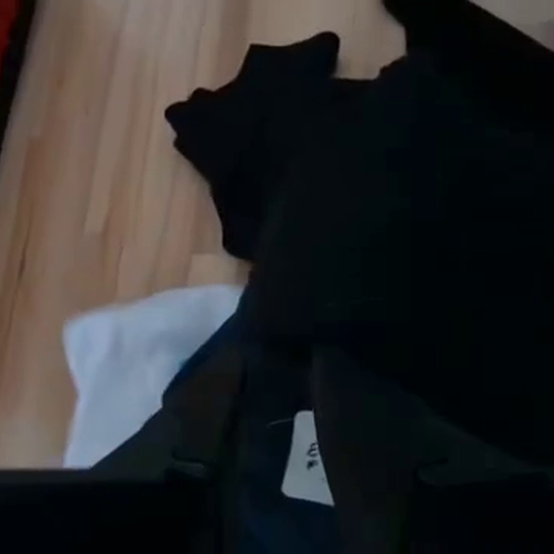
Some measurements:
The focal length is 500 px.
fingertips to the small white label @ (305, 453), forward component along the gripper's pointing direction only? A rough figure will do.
13 cm

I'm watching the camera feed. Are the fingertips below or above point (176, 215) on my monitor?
below

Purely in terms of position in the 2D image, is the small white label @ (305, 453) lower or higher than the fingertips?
lower

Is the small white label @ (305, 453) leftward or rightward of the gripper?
right

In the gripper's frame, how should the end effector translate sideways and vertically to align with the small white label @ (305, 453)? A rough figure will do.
right 2 cm and down 13 cm

